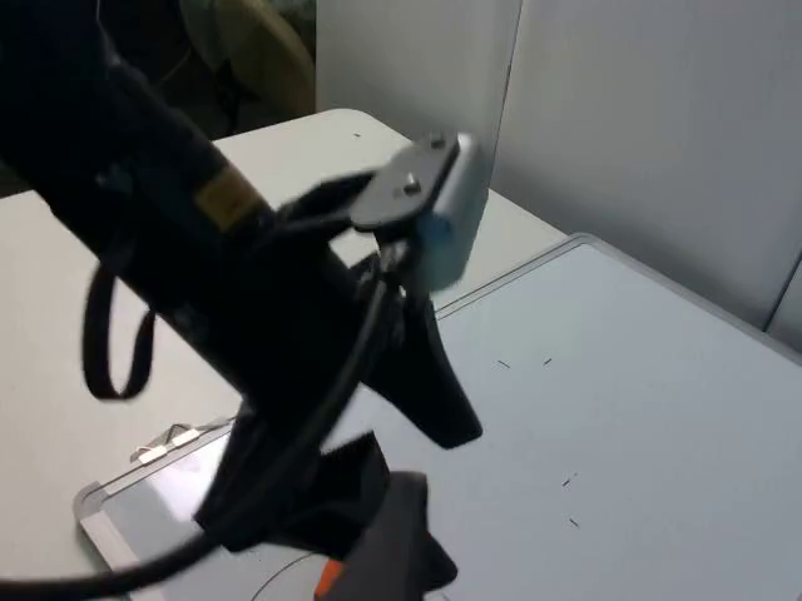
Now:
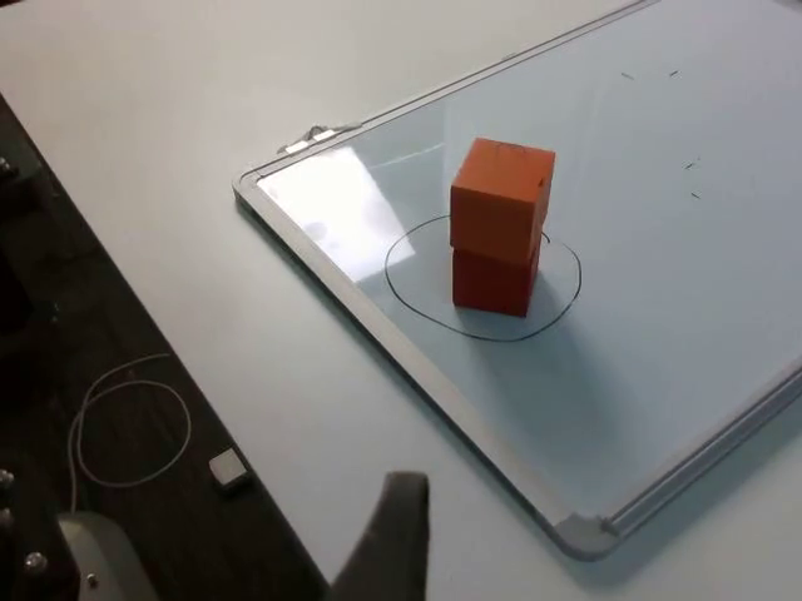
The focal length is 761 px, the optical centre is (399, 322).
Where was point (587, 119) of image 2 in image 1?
hidden
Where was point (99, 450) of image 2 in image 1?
out of view
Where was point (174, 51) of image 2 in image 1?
[25, 316]
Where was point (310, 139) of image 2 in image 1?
[168, 442]
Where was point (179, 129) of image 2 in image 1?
[19, 425]
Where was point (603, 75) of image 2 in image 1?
[479, 362]
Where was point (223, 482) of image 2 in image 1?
out of view
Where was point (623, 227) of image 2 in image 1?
[503, 567]
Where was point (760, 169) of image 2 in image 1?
[635, 488]
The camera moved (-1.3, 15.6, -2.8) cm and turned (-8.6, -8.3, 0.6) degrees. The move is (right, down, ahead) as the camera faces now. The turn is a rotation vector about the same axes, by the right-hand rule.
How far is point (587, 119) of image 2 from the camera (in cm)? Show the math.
Match in image 1: hidden, so can't triangulate
Depth ≈ 64.5 cm
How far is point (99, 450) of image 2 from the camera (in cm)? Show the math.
Match in image 1: out of view, so can't triangulate
Depth ≈ 140.0 cm
